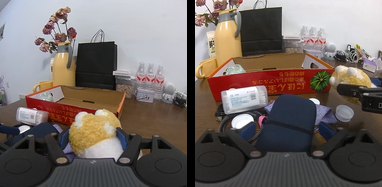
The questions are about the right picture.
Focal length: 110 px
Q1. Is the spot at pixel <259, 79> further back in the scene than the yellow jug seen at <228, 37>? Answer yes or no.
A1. no

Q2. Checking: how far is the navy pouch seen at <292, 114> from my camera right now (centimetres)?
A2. The camera is 15.1 cm from the navy pouch seen at <292, 114>.

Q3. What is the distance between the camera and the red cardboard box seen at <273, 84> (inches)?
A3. Somewhere near 9.8 in.

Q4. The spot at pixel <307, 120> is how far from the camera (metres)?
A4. It's 0.146 m away.

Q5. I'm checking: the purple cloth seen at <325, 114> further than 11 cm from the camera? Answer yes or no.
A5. yes

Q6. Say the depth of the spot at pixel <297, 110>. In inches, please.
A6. It's 6.1 in away.

